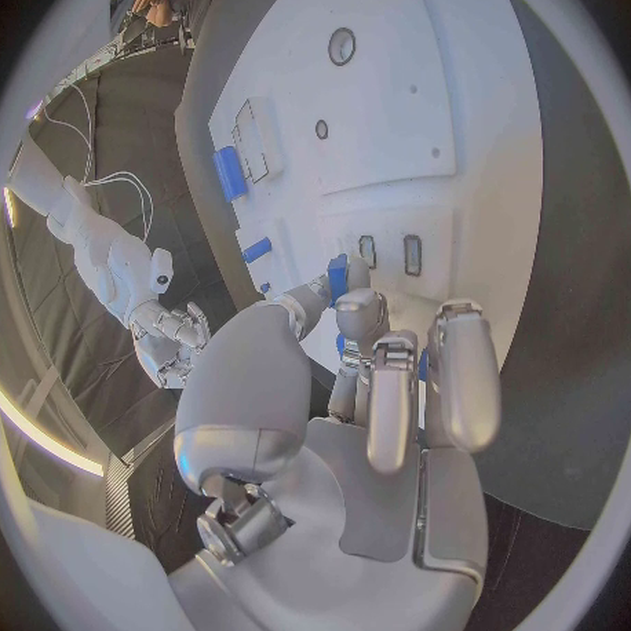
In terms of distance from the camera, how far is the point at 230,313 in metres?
1.27

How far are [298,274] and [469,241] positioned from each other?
196 millimetres

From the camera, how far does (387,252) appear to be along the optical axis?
12.7cm

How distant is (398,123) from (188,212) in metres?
1.13

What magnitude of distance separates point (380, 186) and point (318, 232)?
0.255ft

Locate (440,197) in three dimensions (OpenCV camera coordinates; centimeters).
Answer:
(7.4, -5.7, 8.8)

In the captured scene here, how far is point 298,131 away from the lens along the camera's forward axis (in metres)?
0.13

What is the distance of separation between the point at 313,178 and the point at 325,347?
20.0 cm

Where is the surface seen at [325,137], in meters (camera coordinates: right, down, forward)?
(0.007, -0.108, 0.116)

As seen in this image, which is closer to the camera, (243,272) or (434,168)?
(434,168)

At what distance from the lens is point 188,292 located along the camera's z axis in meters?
0.98

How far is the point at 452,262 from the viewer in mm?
101

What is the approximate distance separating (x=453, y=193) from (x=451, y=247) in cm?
2.6

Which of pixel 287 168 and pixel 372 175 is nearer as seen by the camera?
pixel 372 175

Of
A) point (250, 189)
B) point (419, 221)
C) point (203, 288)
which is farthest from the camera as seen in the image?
point (203, 288)

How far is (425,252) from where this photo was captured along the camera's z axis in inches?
4.17

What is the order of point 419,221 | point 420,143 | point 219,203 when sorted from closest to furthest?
1. point 420,143
2. point 419,221
3. point 219,203

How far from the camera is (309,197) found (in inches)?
6.54

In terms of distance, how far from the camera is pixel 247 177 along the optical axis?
0.20 metres

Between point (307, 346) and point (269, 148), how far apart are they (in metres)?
0.26

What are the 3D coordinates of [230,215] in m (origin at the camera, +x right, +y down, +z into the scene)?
(-0.179, -0.168, 0.348)

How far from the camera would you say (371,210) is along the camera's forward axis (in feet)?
0.41

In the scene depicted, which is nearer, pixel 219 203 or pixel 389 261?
pixel 389 261
